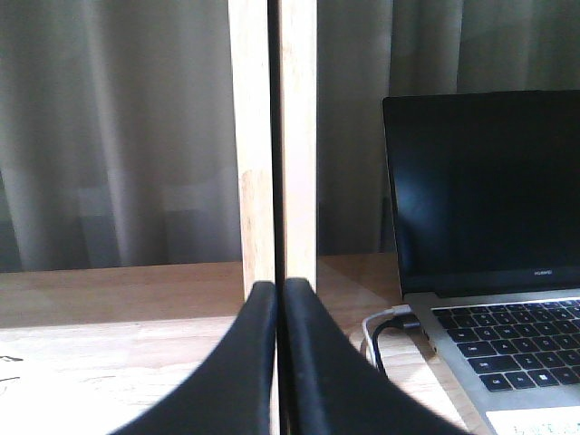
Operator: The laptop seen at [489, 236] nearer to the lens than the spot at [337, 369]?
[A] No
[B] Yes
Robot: A
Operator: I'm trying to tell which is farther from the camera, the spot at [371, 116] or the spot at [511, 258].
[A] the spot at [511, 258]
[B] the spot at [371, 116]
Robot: B
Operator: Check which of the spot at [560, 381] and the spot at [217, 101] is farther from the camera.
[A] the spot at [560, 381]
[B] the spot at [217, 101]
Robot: B
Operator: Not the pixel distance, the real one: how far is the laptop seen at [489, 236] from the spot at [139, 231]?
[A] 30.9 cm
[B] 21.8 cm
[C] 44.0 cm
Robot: C
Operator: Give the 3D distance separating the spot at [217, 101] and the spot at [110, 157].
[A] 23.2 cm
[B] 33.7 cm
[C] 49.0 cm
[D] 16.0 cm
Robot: D
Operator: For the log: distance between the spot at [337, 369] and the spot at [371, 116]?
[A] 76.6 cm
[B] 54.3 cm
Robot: B
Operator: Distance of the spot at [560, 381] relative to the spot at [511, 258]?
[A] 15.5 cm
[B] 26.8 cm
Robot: A
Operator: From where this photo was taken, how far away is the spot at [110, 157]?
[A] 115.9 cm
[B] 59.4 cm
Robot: B
